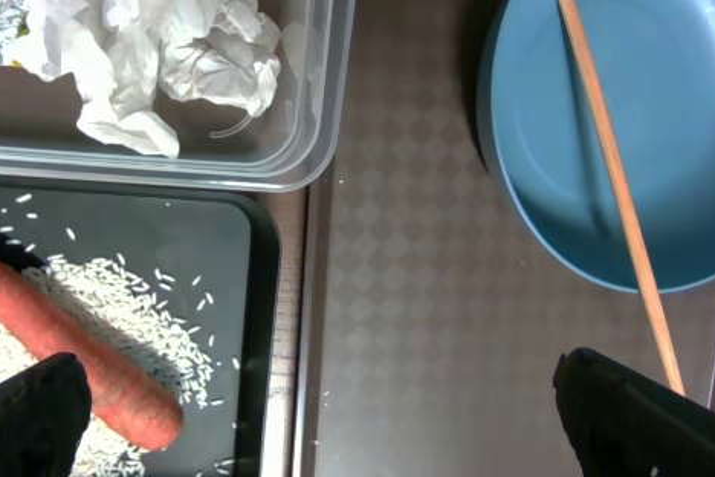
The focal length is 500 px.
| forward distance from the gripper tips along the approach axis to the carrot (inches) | 4 |
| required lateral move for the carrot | left |
